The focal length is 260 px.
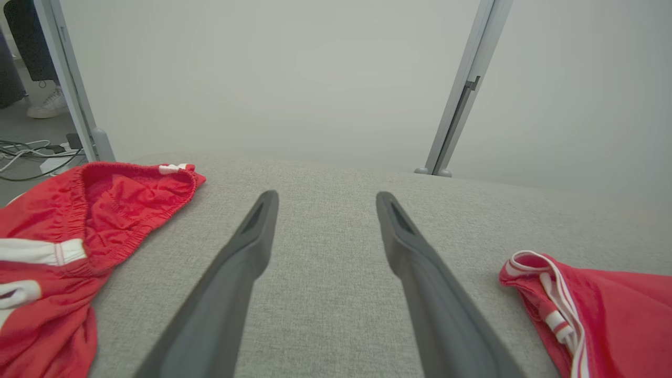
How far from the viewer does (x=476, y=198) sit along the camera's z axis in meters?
0.383

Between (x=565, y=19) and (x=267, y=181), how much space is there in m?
0.723

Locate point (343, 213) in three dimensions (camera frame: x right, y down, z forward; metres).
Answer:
(0.012, 0.038, 0.312)

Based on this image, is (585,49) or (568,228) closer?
(568,228)

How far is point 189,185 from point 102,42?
607mm

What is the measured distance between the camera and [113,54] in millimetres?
619

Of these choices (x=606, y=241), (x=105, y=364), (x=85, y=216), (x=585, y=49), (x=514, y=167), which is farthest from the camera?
(x=514, y=167)

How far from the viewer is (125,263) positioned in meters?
0.225

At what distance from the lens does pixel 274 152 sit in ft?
2.414

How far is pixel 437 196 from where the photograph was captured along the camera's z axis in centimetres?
37.5

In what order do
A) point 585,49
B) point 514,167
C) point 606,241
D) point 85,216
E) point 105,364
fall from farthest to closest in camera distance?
point 514,167 > point 585,49 > point 606,241 > point 85,216 > point 105,364

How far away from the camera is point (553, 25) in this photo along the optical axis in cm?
54.2

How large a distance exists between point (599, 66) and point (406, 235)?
0.837 m

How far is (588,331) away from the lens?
17.9 cm

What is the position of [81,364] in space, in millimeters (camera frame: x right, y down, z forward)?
(-162, 117, 154)

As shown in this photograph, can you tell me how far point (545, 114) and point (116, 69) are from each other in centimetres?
110.8

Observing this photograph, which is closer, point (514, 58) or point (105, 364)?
point (105, 364)

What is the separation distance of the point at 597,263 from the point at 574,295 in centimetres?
13.9

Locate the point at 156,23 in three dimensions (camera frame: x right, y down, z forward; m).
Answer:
(-0.413, -0.371, 0.580)

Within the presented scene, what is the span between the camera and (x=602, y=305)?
0.187m

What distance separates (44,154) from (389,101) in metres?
1.375

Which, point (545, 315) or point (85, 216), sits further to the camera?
point (85, 216)

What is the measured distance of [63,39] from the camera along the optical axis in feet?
1.960
